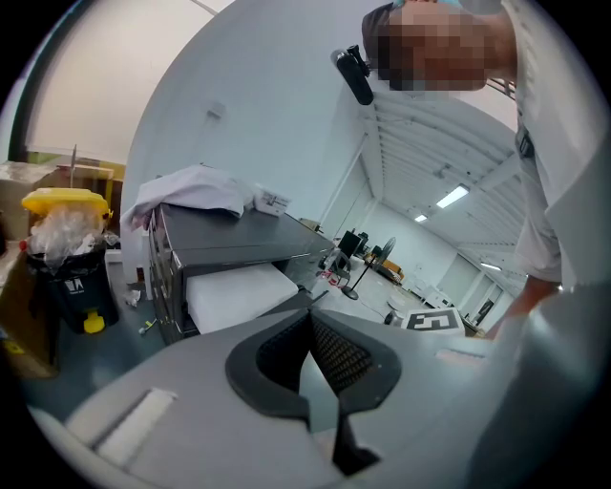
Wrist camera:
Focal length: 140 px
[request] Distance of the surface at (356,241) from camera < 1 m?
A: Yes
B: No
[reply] B
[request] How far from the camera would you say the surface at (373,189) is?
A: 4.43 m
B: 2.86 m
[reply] A
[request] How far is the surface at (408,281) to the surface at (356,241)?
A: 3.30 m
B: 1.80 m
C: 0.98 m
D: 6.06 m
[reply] A
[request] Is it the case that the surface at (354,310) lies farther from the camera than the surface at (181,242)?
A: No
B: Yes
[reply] B
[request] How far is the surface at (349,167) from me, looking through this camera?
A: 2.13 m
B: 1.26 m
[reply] A
